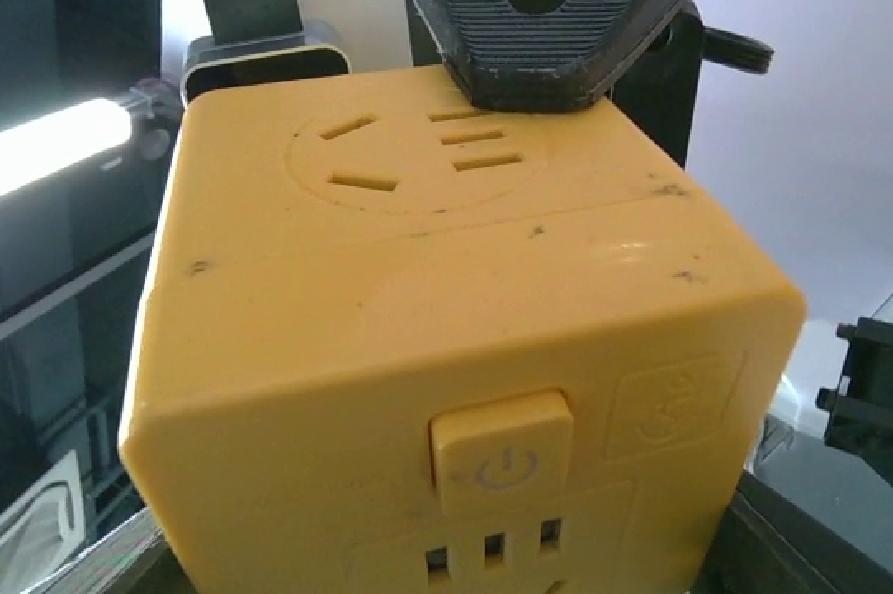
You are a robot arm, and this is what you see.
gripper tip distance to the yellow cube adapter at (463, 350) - 5.5 centimeters
